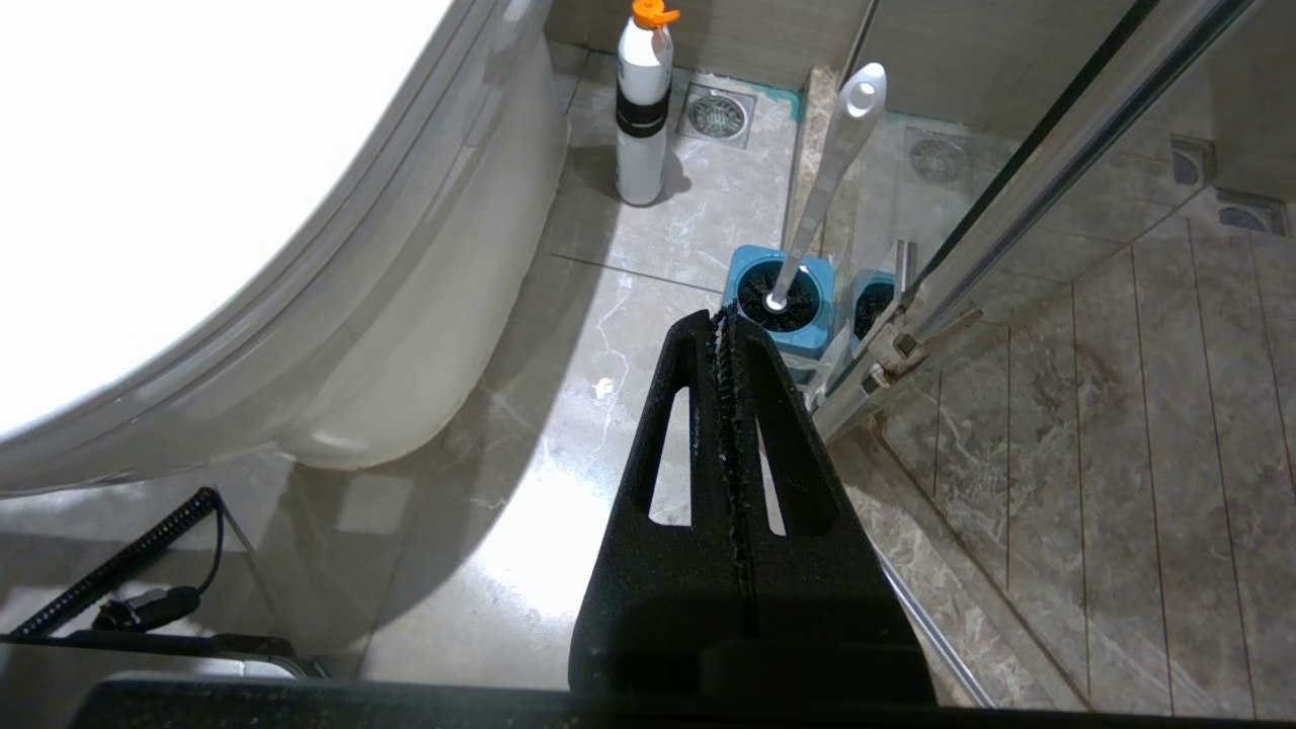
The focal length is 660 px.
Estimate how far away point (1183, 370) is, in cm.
77.9
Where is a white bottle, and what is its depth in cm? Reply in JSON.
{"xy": [645, 49], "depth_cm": 64.4}
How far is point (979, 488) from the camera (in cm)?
69.5
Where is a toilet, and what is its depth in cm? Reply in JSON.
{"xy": [280, 168], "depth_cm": 32.3}
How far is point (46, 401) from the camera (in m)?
0.275
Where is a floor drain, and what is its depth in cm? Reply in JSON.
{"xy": [717, 117], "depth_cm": 91.6}
